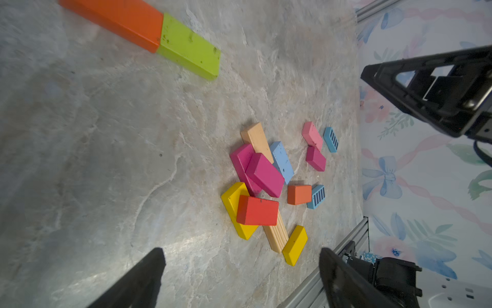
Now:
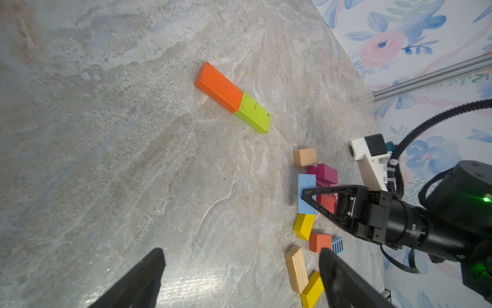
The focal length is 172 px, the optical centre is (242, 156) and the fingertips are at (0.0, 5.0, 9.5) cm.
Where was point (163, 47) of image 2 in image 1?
out of view
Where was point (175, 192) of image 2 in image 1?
[75, 194]
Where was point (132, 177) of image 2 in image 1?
out of view
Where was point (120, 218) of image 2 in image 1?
out of view
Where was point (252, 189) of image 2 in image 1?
[209, 159]
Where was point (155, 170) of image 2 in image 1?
[18, 168]
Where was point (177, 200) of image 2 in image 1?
[82, 203]
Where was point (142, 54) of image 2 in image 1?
out of view
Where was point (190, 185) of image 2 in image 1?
[100, 177]
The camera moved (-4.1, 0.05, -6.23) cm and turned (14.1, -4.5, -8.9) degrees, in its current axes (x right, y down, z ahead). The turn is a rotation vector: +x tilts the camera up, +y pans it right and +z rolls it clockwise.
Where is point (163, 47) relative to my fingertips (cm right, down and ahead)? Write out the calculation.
Same point in image 1: out of view, so can't triangulate
Depth ≈ 19.1 cm
Right of the camera ≈ -8.8 cm
Down from the camera ≈ -11.4 cm
Offset = (right, down, depth) - fingertips = (-8.8, -11.4, 19.1) - (0.0, 5.0, 9.5) = (-8.8, -16.4, 9.6) cm
Between the fingers? no
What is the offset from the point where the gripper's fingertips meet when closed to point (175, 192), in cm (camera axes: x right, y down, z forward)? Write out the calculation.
Same point in image 1: (75, 194)
Lens distortion: small
With the camera's turn undone = (75, 194) rotated by (-14.1, 4.5, 8.9) degrees = (83, 211)
Disparity in x = 83 - 175 = -92 px
Pixels from centre = 83 - 242 = -159 px
Depth = (focal length × move right - pixels from centre × move ahead) / disparity = (172 × (-4.1) - (-159) × (-6.23)) / (-92) = (-705.2 - 990.57) / (-92) = -1695.77 / (-92) = 18.4 cm
Right of the camera ≈ -7.1 cm
Down from the camera ≈ 3.6 cm
Offset = (right, down, depth) - fingertips = (-7.1, 3.6, 18.4) - (0.0, 5.0, 9.5) = (-7.1, -1.4, 8.9) cm
Between the fingers? no
